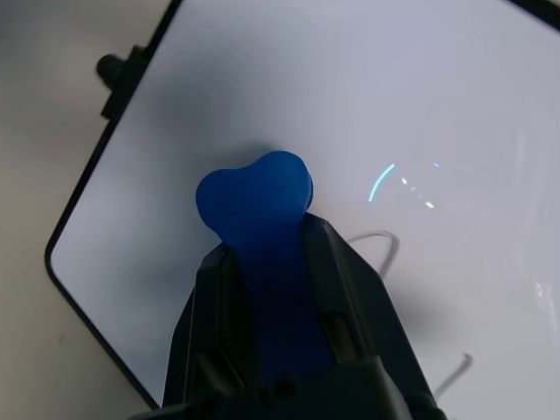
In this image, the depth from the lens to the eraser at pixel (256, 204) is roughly 12.2 cm.
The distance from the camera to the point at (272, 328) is 12.3 cm.
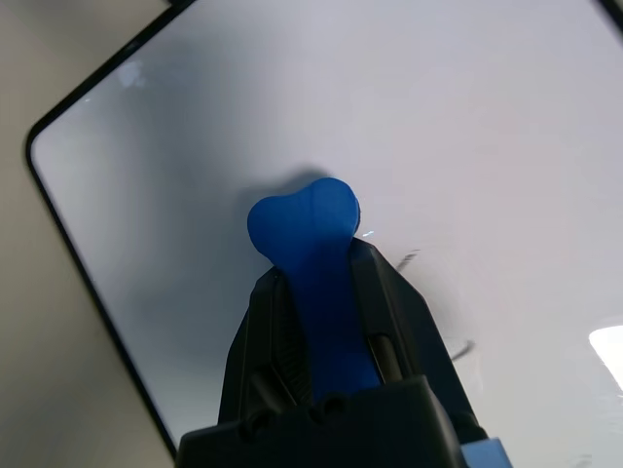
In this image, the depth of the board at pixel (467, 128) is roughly 12.9 cm.
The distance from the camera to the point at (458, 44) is 12.5 cm.
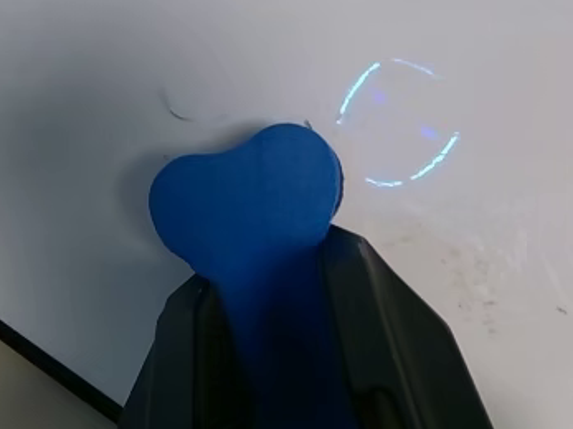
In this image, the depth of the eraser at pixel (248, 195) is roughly 11.8 cm.
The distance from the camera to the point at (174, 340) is 10.5 cm.
